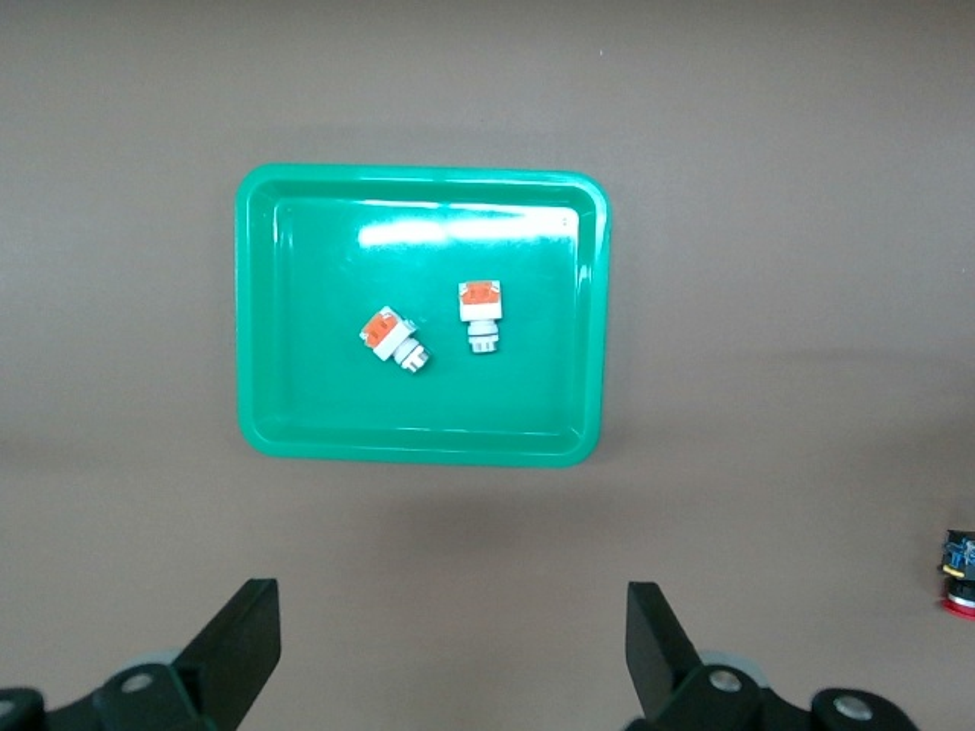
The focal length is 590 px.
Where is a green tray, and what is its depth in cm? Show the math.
Location: (340, 242)
Endpoints: (238, 310), (605, 320)
Size in pixels = √((605 − 238)² + (320 − 310)²) = 367 px
Real size ≈ 33.0 cm
Distance from the camera = focal length × real size / size in pixels = 590 × 33.0 / 367 = 53.1 cm
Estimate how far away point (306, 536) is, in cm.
58.0
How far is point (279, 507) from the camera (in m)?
0.578
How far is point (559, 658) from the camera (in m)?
0.587
